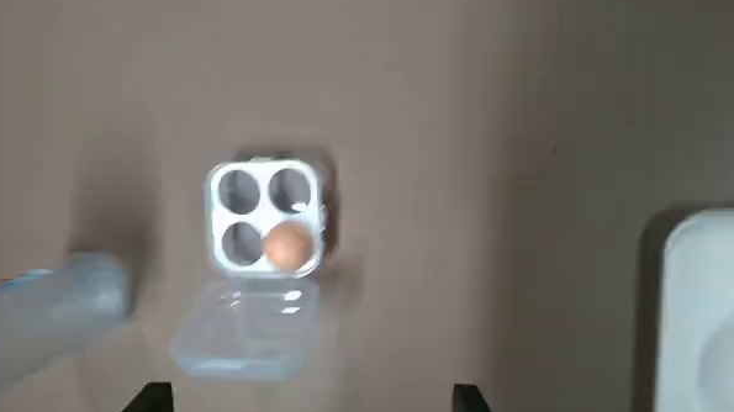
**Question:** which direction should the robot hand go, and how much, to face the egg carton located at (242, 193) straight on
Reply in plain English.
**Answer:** Aiming the tool tip at the egg carton located at (242, 193) without moving forward requires 0.086 metres left and 0.054 metres up.

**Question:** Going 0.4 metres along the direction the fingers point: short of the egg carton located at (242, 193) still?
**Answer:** No.

